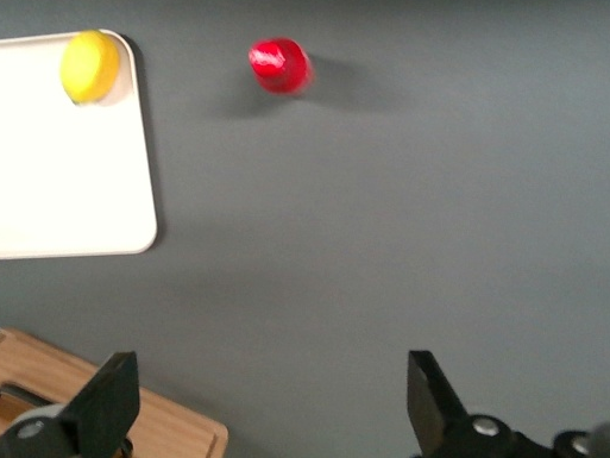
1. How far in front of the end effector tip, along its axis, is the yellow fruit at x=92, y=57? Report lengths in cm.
Roughly 35.3 cm ahead of the tips.
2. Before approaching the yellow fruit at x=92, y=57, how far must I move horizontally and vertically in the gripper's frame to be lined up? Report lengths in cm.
You'd move 21.0 cm to the left and 16.3 cm up.
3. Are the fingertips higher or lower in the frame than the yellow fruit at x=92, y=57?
In the frame, the fingertips appear lower than the yellow fruit at x=92, y=57.
